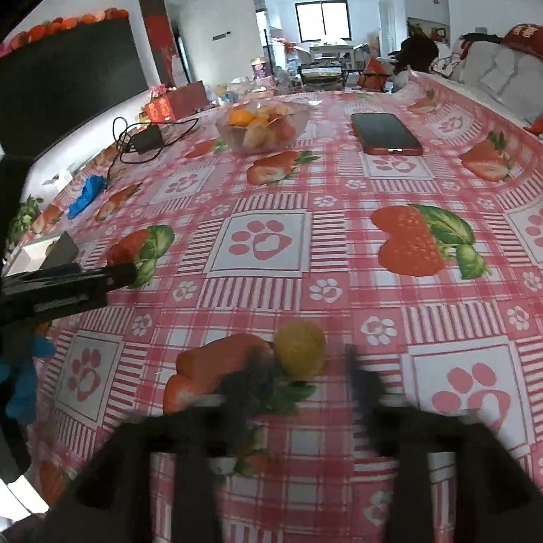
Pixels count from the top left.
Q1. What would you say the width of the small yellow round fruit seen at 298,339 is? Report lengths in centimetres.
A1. approximately 2.3 cm

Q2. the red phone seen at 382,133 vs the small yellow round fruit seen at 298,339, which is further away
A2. the red phone

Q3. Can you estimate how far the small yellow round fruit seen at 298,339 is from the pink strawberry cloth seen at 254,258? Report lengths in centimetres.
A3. approximately 8.5 cm

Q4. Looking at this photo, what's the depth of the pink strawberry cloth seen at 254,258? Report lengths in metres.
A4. approximately 0.180 m

